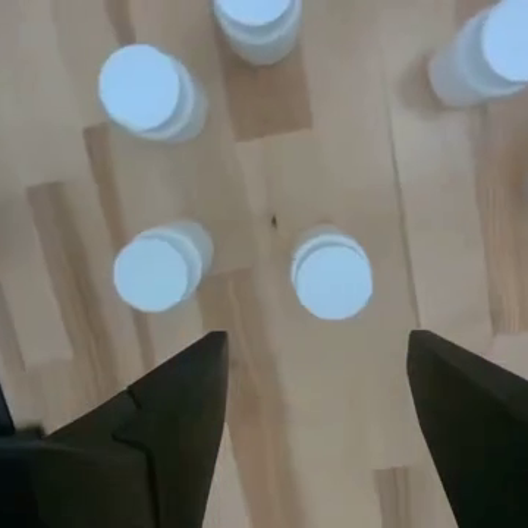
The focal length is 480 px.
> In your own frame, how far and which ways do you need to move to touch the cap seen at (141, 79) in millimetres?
The cap seen at (141, 79) is 69 millimetres left, 60 millimetres up and 124 millimetres forward.
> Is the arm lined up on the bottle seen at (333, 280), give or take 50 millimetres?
Yes
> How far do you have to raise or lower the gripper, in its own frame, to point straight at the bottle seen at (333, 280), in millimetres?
The up/down move of the end effector in its own frame that lines it up with the bottle seen at (333, 280) is 28 millimetres down.
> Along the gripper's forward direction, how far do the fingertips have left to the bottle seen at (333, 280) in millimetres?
That'd be 109 millimetres.
